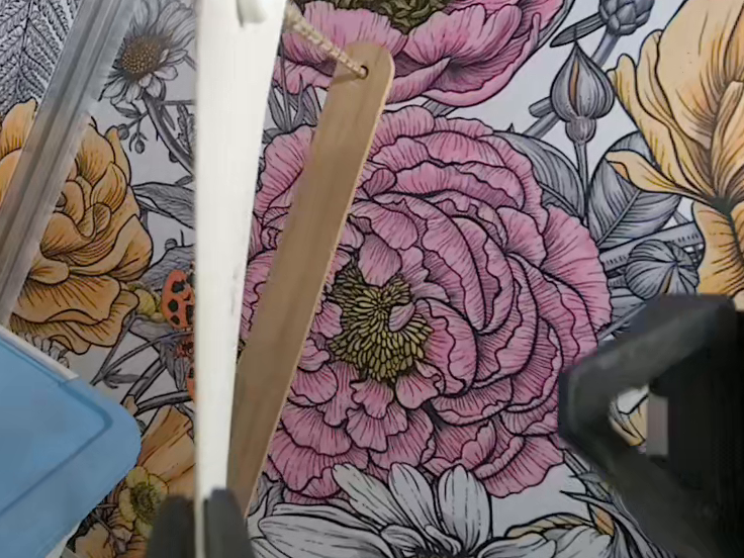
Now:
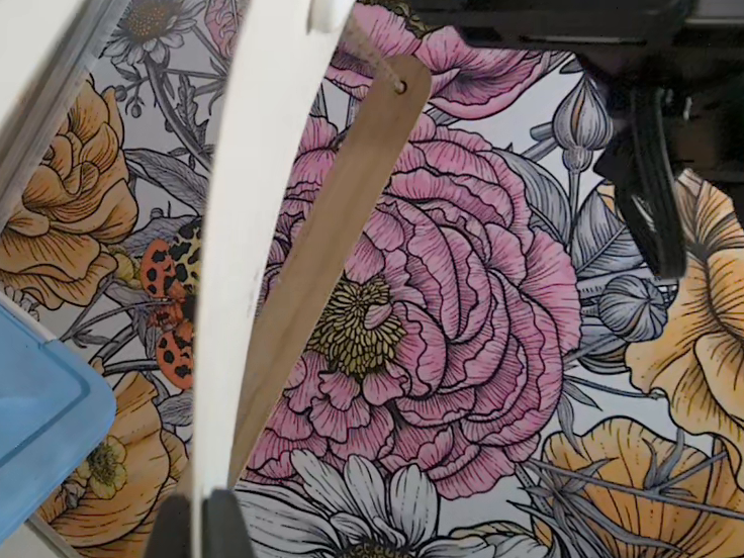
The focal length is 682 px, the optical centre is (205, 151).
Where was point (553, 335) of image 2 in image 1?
[583, 312]
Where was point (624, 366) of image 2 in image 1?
hidden
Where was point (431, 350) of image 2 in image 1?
[460, 344]
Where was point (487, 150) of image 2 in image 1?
[489, 134]
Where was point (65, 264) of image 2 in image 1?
[88, 306]
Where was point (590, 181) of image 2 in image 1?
[597, 150]
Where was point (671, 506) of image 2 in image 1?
hidden
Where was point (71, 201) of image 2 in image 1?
[87, 244]
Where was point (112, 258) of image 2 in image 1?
[133, 294]
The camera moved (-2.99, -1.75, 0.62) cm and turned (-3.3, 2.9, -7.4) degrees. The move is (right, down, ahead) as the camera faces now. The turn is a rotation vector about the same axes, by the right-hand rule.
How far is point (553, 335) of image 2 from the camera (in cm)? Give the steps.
Same point in image 1: (583, 312)
Lens distortion: small, but non-square pixels can throw off triangulation
Depth ≈ 59.1 cm
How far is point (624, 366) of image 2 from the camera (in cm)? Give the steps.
Same point in image 1: hidden, so can't triangulate
Depth ≈ 57.5 cm
